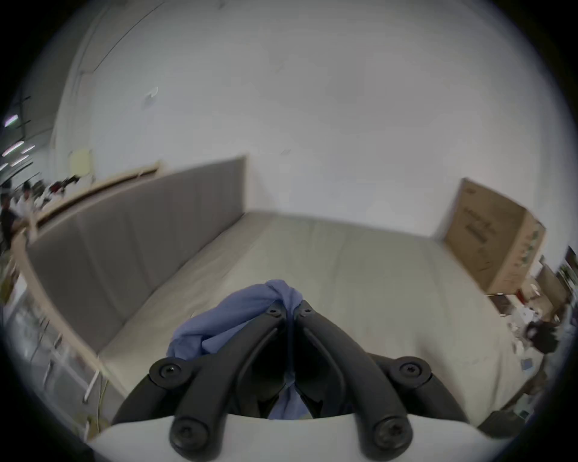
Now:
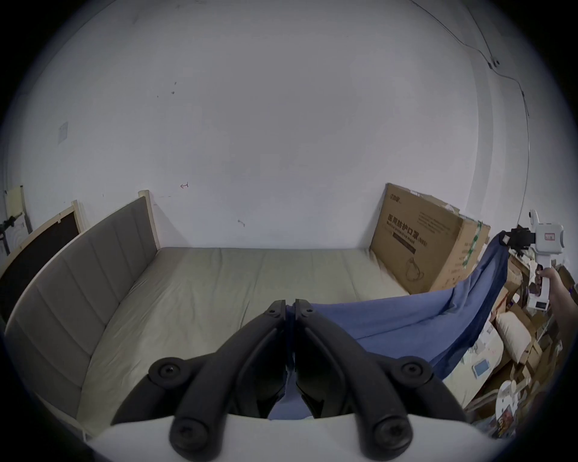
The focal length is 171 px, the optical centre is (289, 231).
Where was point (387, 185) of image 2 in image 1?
[464, 180]
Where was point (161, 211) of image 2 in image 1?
[256, 176]
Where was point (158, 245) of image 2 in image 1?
[245, 207]
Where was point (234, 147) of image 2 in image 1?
[335, 125]
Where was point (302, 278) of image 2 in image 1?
[388, 250]
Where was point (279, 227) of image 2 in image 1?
[368, 204]
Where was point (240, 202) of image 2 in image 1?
[336, 175]
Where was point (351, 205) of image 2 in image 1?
[431, 194]
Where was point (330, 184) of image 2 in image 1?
[416, 171]
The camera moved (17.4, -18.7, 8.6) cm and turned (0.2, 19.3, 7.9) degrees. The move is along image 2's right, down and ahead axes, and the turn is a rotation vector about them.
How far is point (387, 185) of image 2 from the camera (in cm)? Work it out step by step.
Same point in image 1: (464, 180)
Lens distortion: too large to triangulate
Depth: about 101.8 cm
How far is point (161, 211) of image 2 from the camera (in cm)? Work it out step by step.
Same point in image 1: (256, 176)
Lens distortion: too large to triangulate
Depth: about 86.1 cm
